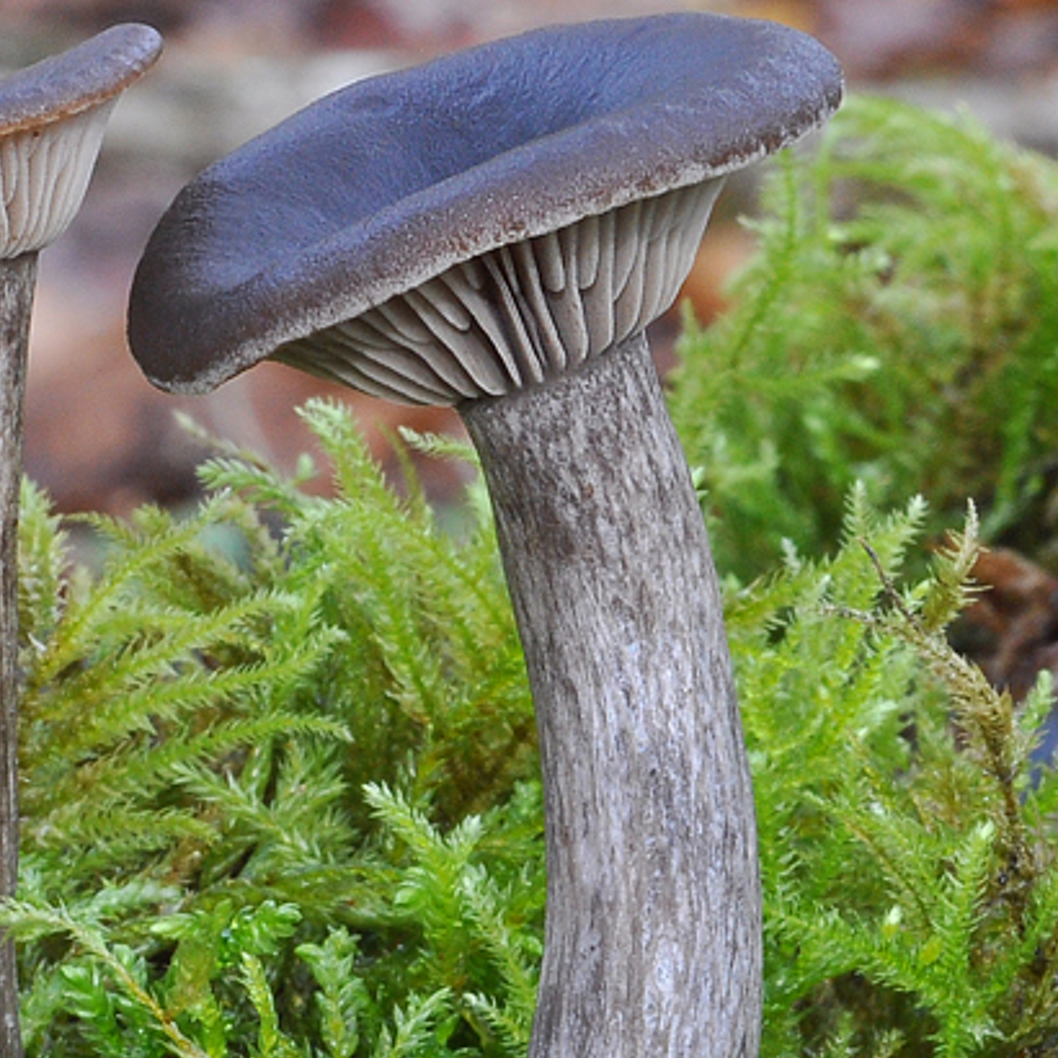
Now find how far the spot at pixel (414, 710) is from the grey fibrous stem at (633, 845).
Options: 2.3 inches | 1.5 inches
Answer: 1.5 inches
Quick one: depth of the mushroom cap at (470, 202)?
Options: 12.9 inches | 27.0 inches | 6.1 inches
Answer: 6.1 inches
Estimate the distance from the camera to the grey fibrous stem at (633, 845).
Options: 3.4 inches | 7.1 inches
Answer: 7.1 inches
